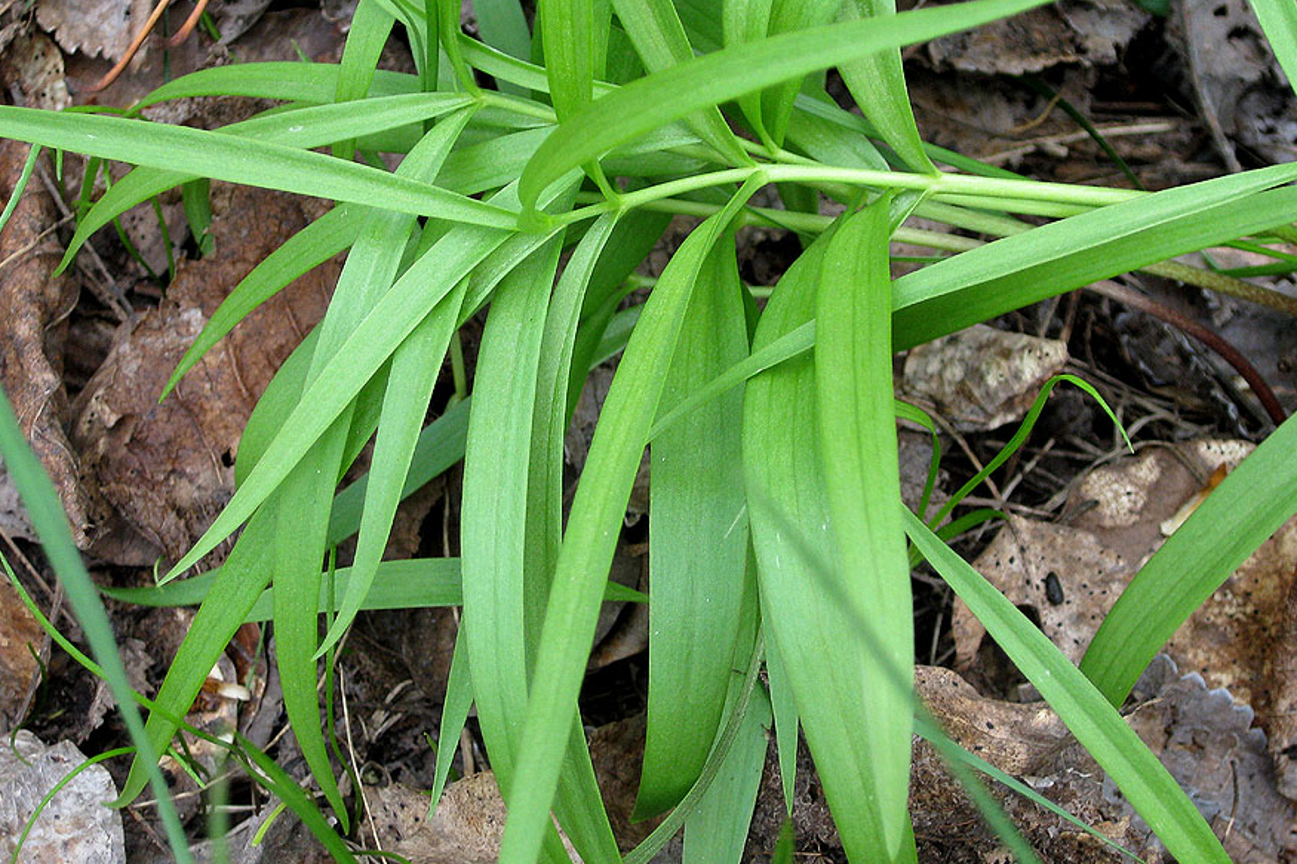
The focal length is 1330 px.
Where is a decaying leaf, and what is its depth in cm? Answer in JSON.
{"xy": [1128, 538], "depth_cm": 16.5}
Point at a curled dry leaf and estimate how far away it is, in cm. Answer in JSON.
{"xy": [39, 332], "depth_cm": 17.1}
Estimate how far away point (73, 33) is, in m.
0.181
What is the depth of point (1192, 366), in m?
0.178
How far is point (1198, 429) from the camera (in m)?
0.173
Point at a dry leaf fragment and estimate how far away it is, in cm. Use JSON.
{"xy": [208, 402], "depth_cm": 17.1}
